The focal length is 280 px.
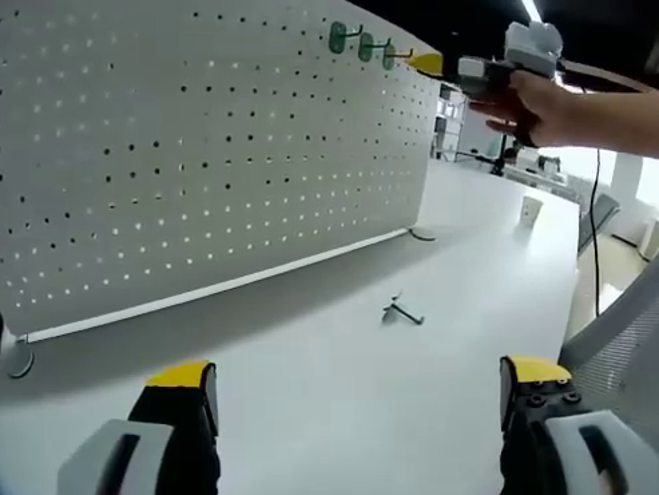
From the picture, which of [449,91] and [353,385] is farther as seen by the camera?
[449,91]

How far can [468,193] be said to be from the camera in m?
0.988

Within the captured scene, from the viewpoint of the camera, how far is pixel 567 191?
2.401 metres

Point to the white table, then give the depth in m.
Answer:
(325, 414), 0.200 m

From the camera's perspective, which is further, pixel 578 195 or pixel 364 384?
pixel 578 195

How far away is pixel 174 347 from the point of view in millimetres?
240

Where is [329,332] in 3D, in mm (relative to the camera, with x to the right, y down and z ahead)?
(-1, 90, 291)

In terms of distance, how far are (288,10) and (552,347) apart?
512 mm

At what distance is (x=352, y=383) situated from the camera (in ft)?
0.760

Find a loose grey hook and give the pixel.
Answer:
[400, 309]

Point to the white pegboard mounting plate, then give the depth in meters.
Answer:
(191, 146), 0.244 meters

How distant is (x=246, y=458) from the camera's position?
0.511ft

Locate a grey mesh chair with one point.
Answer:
(646,347)

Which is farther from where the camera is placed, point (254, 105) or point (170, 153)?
point (254, 105)

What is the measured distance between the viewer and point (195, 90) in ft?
0.722

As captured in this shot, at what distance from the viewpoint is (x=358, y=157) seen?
1.303 feet

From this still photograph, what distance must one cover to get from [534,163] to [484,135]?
1.498 m

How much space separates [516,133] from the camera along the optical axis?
0.915ft

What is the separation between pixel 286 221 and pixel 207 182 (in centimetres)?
12.1

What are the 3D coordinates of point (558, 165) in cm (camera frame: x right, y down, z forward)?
(317.1, -111.8, 287.3)

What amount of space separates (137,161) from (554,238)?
3.008ft
